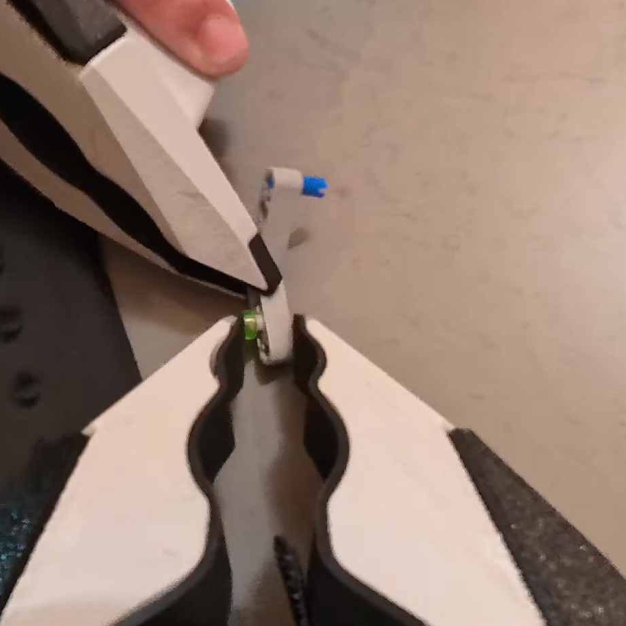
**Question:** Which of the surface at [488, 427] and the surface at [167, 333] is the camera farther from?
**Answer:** surface at [167, 333]

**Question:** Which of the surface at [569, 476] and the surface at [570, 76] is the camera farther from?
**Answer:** surface at [570, 76]

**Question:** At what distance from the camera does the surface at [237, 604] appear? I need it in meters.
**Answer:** 0.138

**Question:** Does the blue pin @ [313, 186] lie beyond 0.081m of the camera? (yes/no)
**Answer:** yes

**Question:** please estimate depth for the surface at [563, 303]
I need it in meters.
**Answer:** 0.145

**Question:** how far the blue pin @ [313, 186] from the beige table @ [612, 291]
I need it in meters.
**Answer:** 0.081

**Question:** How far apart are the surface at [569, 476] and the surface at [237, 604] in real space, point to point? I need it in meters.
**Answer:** 0.091

